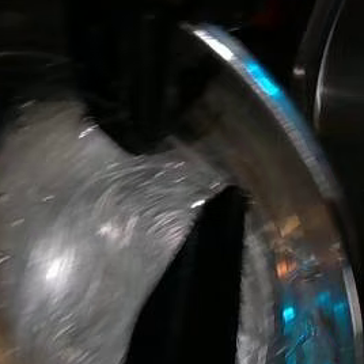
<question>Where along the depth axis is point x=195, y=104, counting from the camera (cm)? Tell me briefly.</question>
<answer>Approximately 13.1 cm.</answer>
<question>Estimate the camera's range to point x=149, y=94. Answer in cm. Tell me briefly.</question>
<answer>About 13.6 cm.</answer>
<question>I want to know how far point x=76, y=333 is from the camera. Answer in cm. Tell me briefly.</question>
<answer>I'd say 16.0 cm.</answer>
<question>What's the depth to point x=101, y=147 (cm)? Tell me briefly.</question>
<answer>15.9 cm from the camera.</answer>
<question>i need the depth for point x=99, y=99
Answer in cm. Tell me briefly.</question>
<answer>Its depth is about 14.6 cm.</answer>
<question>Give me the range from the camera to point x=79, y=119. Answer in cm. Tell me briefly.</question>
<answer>15.7 cm or so.</answer>
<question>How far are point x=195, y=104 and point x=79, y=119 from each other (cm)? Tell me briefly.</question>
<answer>My estimate is 4.0 cm.</answer>
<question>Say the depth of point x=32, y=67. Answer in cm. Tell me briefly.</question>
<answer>Estimated at 14.8 cm.</answer>
